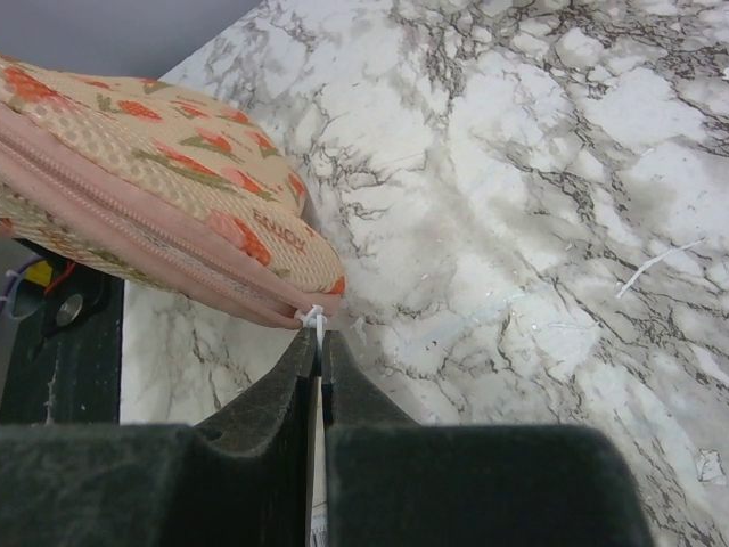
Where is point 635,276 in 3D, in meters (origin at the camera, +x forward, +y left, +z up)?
(0.216, -0.116, -0.001)

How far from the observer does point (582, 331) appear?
21.4 centimetres

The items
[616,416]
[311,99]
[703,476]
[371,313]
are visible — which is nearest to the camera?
[703,476]

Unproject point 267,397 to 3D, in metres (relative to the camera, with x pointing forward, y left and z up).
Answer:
(0.090, 0.018, -0.023)

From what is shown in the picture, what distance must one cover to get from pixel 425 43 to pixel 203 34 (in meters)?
0.375

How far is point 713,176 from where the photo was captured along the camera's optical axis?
224 millimetres

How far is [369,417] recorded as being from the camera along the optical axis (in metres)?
0.081

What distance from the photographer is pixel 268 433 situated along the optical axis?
0.072m

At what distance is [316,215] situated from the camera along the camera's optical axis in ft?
1.085

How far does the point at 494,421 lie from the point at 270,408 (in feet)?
0.509

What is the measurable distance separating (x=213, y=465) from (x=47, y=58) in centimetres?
72.9

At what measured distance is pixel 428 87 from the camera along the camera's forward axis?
349mm

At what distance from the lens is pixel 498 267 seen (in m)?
0.248

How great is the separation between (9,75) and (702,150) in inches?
10.54

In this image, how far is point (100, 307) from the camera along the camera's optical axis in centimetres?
38.8

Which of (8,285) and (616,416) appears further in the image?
(8,285)
